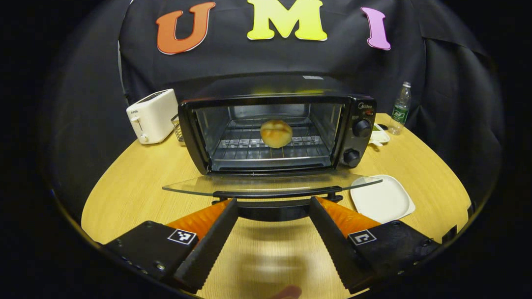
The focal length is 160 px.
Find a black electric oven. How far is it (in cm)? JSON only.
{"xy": [361, 123], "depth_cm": 22.5}
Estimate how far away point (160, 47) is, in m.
0.441
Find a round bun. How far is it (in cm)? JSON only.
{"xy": [276, 133], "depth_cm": 29.5}
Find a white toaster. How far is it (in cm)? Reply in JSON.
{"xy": [153, 116], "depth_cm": 37.0}
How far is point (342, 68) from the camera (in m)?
0.561
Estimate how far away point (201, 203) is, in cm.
24.3
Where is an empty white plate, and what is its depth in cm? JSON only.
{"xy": [382, 197], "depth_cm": 23.7}
